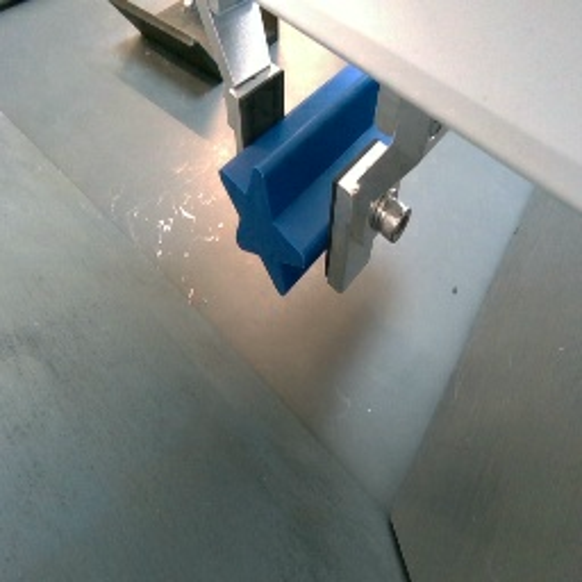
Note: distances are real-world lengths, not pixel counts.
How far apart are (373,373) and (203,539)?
0.371ft

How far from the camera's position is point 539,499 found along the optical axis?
10.7 centimetres

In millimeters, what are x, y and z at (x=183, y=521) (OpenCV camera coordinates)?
(-27, 46, 93)

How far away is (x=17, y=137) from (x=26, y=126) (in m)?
0.047

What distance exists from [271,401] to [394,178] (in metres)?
0.092

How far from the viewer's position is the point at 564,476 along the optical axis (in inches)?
4.19

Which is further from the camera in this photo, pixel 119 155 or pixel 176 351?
pixel 119 155

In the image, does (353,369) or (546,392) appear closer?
(546,392)

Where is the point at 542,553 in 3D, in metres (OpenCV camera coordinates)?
(0.072, 0.055, 0.098)

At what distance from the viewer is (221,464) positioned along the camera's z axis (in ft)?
0.379

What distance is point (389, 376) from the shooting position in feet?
0.593

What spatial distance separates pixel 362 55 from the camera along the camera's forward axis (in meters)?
0.074

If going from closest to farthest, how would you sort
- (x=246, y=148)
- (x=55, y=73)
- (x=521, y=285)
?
(x=246, y=148)
(x=521, y=285)
(x=55, y=73)

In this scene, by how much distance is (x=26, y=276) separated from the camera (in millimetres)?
136

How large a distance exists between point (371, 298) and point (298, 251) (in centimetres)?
10.3

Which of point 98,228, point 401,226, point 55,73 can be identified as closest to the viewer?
point 401,226

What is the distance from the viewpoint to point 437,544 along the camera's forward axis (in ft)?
0.393

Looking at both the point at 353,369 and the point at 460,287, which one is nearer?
the point at 353,369

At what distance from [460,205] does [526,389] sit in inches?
5.02

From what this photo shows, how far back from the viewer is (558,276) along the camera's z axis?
16.4cm

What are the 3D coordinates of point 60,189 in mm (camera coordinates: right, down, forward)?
(-138, -47, 216)

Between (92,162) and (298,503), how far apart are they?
24.4 centimetres

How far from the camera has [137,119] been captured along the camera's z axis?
291 millimetres
